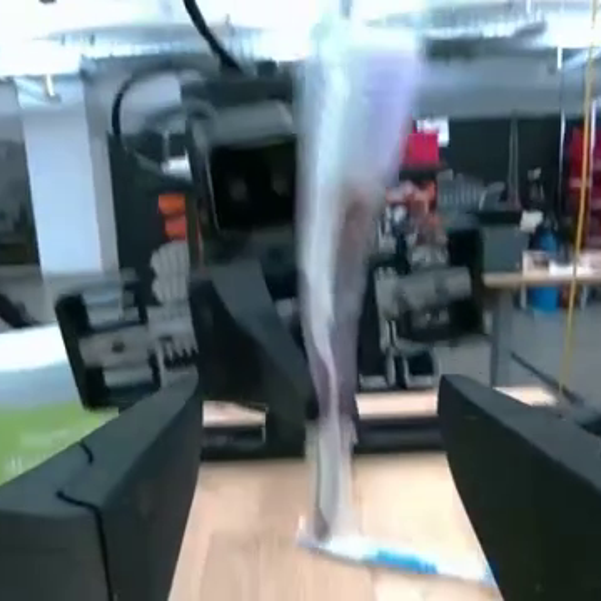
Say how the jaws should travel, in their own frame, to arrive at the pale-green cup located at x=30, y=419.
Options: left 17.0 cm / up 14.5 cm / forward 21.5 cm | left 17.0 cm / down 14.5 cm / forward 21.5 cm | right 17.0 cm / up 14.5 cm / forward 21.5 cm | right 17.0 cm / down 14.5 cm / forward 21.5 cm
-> left 17.0 cm / down 14.5 cm / forward 21.5 cm
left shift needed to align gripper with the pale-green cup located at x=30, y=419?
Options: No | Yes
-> Yes
